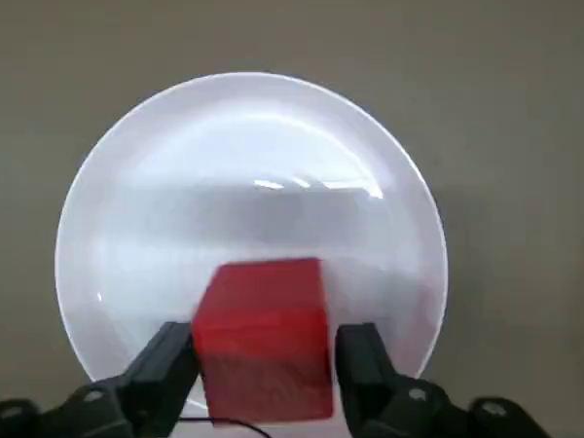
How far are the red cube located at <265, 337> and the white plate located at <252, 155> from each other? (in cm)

9.1

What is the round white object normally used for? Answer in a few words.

Serving food

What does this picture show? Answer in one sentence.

A black gripper has a red cube between its two fingers, above a round white plate on a plain brownish surface.

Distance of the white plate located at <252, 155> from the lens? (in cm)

18.4

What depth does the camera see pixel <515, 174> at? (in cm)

17.9

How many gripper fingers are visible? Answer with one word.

Two

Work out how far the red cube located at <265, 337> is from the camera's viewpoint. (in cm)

12.9

